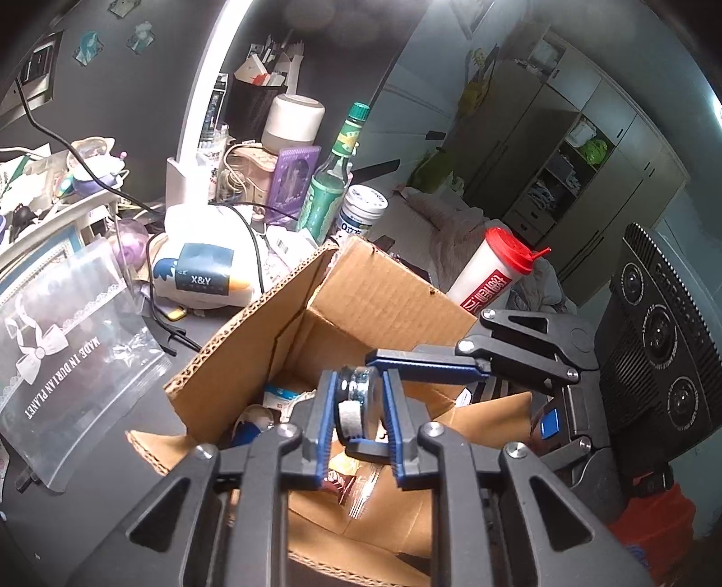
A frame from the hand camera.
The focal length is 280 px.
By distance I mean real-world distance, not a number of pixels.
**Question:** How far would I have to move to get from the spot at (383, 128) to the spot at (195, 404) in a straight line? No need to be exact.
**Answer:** approximately 833 mm

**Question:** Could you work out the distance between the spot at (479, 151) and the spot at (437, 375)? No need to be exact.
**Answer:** approximately 2578 mm

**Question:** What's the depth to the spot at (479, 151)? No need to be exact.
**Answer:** approximately 2027 mm

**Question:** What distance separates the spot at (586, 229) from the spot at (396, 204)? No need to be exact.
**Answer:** approximately 2136 mm

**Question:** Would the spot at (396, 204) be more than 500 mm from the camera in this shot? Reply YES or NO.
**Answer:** YES

